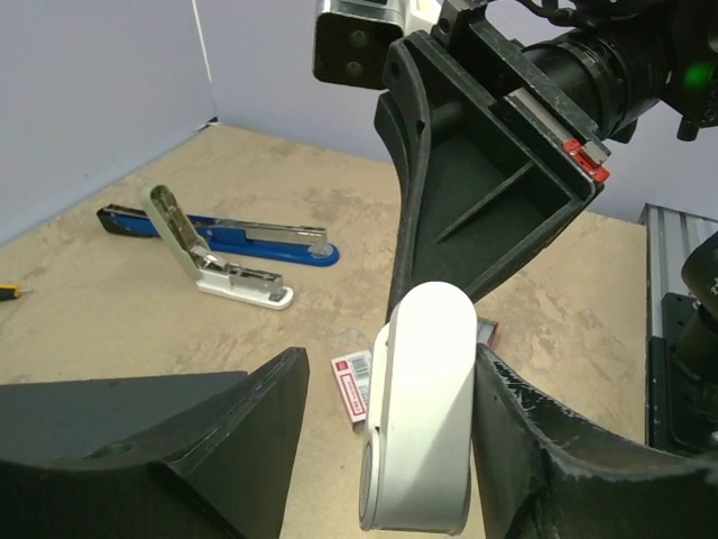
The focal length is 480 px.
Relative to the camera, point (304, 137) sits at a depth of 0.83 m.
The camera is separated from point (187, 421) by 0.09 m.
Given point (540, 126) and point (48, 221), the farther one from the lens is point (48, 221).
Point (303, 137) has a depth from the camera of 0.83 m.
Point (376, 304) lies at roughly 0.51 m from the camera.
